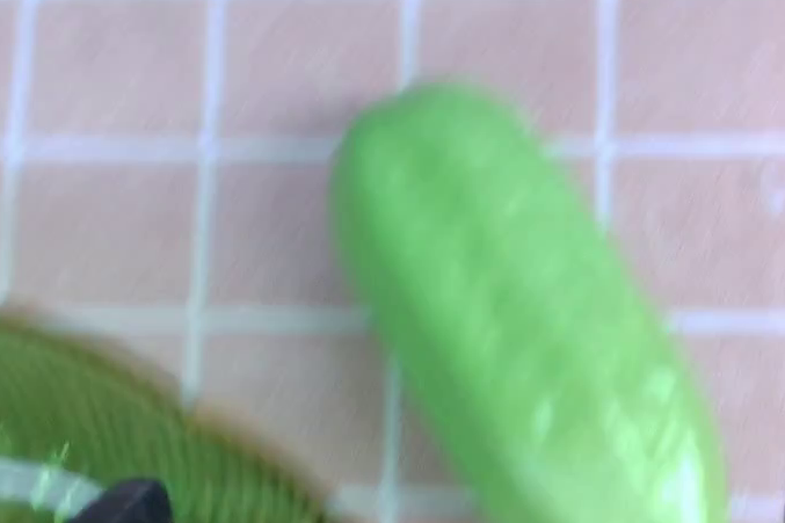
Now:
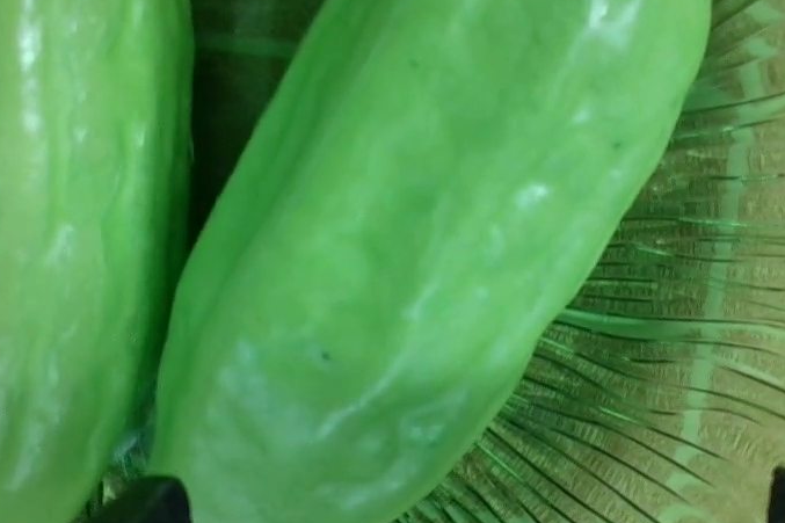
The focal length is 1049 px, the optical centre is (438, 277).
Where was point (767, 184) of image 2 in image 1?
out of view
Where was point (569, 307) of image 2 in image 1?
out of view
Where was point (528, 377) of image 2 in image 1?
out of view
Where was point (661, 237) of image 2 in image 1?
out of view
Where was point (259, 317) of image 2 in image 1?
out of view
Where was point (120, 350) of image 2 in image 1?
out of view
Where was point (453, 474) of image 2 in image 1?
out of view
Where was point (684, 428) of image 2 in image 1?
out of view
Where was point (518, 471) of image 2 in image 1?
out of view
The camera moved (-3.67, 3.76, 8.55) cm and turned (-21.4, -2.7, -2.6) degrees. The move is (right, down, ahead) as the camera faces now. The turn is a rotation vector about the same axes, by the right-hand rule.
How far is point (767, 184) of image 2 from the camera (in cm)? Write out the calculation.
Match in image 1: out of view, so can't triangulate
Depth ≈ 16.3 cm
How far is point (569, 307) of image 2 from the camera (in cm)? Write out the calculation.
Match in image 1: out of view, so can't triangulate
Depth ≈ 18.0 cm
